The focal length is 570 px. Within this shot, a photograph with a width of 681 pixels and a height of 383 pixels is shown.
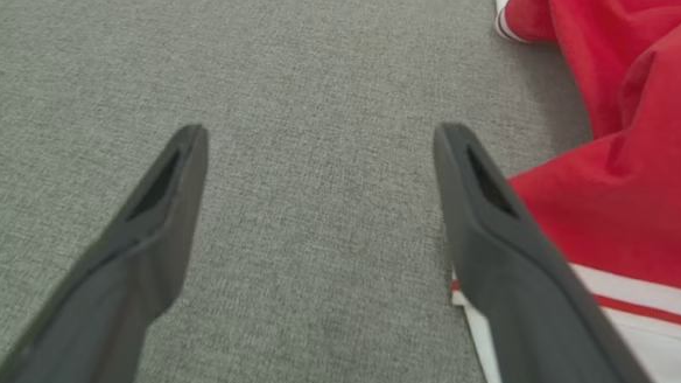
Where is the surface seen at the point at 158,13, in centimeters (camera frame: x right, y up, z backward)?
(-9.6, 9.2, -28.0)

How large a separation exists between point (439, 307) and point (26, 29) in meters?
0.229

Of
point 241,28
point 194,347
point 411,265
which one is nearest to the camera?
point 194,347

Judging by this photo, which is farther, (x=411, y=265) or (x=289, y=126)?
(x=289, y=126)

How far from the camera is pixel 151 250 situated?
8.0 cm

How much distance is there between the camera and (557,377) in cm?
6.8

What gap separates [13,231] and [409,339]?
134mm

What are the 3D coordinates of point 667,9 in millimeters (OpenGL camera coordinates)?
(140, 77, -239)

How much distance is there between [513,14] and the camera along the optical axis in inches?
10.73

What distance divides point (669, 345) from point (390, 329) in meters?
0.086

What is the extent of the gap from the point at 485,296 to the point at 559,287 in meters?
0.014

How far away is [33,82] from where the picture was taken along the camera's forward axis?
23.5 cm

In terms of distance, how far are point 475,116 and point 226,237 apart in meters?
0.120

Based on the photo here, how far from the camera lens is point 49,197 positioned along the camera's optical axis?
19.8cm

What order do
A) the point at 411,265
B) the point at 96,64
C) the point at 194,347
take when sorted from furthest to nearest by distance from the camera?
the point at 96,64
the point at 411,265
the point at 194,347

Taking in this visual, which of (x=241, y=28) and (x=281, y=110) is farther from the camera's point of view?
(x=241, y=28)

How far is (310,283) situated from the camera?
0.192 metres

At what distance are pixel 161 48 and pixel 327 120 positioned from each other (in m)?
0.090

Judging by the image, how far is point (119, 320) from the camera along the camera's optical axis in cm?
7.4

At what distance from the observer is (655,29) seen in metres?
0.228

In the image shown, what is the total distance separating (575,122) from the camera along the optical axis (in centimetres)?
25.5

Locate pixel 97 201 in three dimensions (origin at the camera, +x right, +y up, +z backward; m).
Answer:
(-0.086, -0.004, -0.199)
